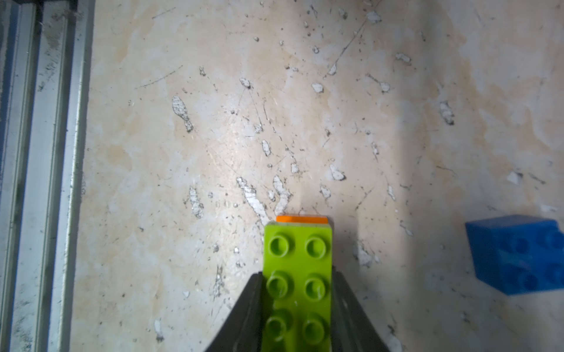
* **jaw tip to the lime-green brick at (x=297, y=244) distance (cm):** 2.4
